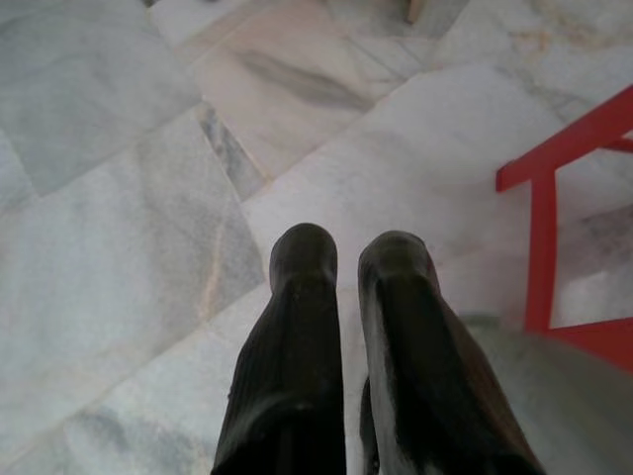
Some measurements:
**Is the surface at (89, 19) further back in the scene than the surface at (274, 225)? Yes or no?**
yes

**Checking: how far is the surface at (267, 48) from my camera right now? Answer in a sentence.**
The depth of the surface at (267, 48) is 72.8 centimetres.

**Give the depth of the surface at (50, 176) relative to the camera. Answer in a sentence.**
From the lens, the surface at (50, 176) is about 68.2 centimetres away.

